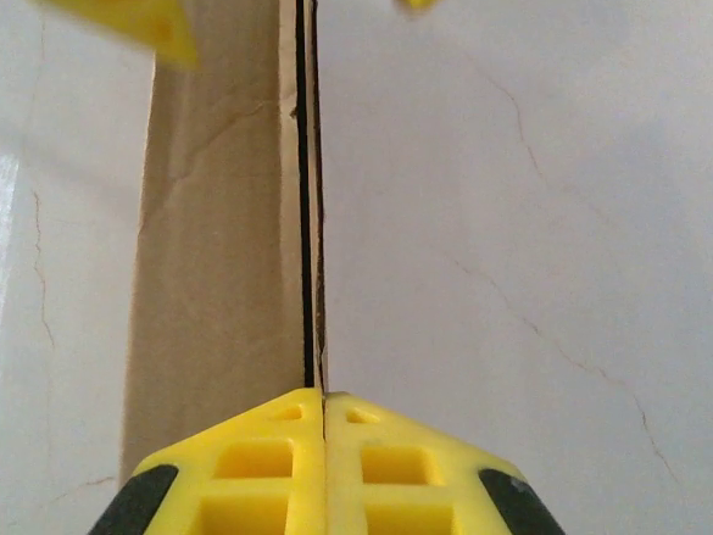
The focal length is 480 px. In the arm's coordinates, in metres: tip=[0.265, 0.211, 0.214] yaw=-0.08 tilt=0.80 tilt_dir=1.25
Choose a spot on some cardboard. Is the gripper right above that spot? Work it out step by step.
Cardboard: at (227, 327)
Spot straight below the gripper: (243, 397)
Gap right in the image ≈ -0.019 m
Gap up in the image ≈ 0.021 m
Image right, in the arm's axes = (cos(yaw), sin(yaw)) = (cos(-0.08), sin(-0.08)) = (0.997, -0.080)
Image up, in the arm's axes = (-sin(yaw), cos(yaw)) = (0.080, 0.997)
Move = gap right × image right + gap up × image up = -0.019 × (0.997, -0.080) + 0.021 × (0.080, 0.997) = (-0.017, 0.022) m
Goal = tip + move = (0.265, 0.211) + (-0.017, 0.022) = (0.248, 0.233) m
Distance to move = √((-0.017)² + 0.022²) = 0.028 m
Lined up (within 0.02 m)? 0.028 ≥ 0.02, so no
